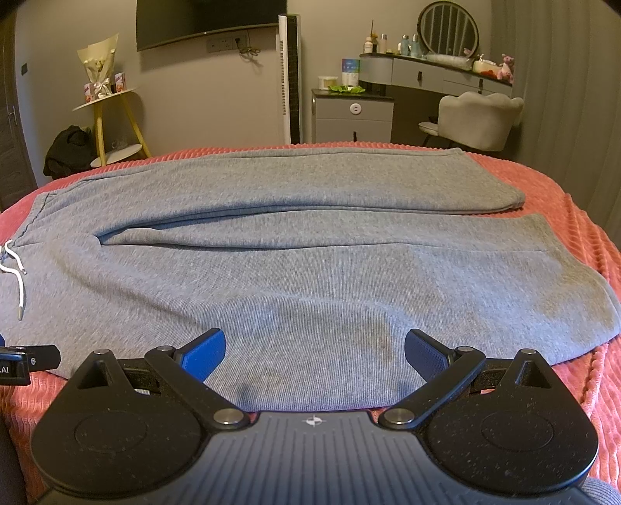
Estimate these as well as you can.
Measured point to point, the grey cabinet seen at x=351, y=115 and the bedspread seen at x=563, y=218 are 1.177 metres apart.
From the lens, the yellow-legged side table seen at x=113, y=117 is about 1.586 metres away.
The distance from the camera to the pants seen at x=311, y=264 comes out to 0.284 metres.
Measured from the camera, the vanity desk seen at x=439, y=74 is 1.185 metres away.
